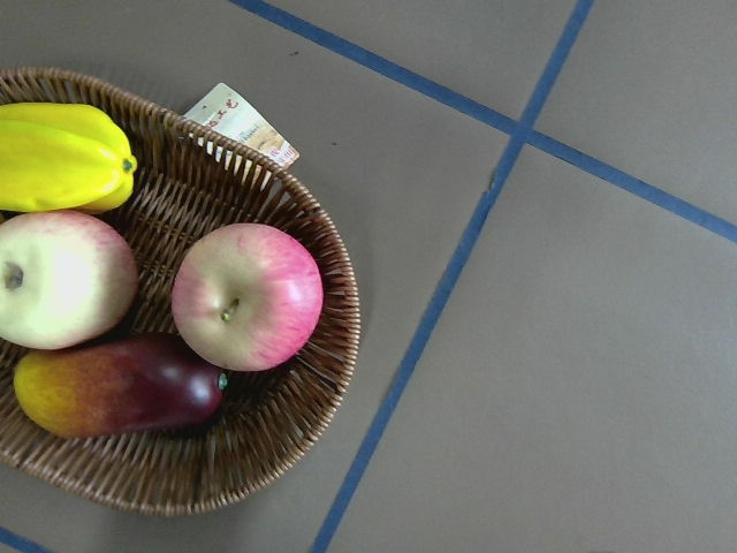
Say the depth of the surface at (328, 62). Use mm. 353
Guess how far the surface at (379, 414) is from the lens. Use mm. 360
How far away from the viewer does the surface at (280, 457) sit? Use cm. 31.9
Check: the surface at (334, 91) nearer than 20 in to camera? Yes
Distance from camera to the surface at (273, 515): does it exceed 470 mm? No
